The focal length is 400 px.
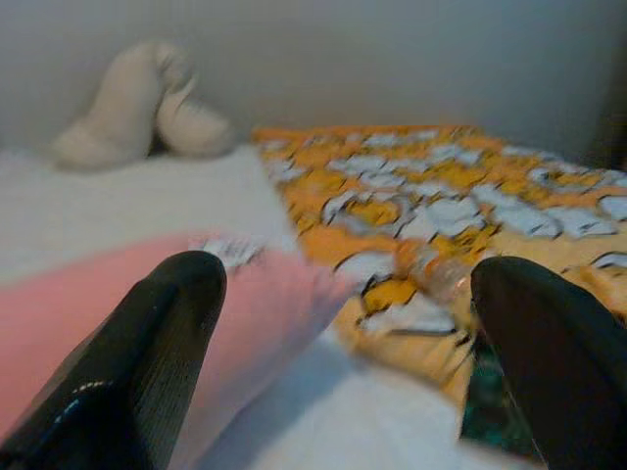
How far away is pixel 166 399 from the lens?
70 mm

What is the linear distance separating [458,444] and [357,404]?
0.304ft

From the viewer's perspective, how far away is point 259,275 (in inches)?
13.35

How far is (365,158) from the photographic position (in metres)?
1.078

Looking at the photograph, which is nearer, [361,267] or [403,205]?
[361,267]

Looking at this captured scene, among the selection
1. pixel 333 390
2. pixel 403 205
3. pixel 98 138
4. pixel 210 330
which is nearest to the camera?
pixel 210 330

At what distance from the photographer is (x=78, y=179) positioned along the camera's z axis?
0.958 m

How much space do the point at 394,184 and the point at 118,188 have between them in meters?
0.624

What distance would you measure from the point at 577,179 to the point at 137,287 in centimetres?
105.1

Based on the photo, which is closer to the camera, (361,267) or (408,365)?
(408,365)

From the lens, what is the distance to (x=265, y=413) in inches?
14.62

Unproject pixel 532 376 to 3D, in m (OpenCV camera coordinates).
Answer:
(0.043, 0.028, 0.079)

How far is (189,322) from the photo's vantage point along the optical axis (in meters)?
0.080

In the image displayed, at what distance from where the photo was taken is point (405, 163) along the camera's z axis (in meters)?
1.033

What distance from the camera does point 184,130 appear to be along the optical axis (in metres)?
1.071

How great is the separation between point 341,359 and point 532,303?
37.2 centimetres

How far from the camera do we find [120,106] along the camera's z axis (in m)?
1.025

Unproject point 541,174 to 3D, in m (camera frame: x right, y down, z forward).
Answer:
(0.533, -0.144, 0.939)

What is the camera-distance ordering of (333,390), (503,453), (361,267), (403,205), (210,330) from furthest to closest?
(403,205)
(361,267)
(333,390)
(503,453)
(210,330)

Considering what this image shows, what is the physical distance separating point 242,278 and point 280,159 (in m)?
0.777

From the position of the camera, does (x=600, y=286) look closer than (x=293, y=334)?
No

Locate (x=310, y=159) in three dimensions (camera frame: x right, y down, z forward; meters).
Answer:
(-0.016, -0.205, 1.071)

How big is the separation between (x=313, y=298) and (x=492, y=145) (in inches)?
40.59
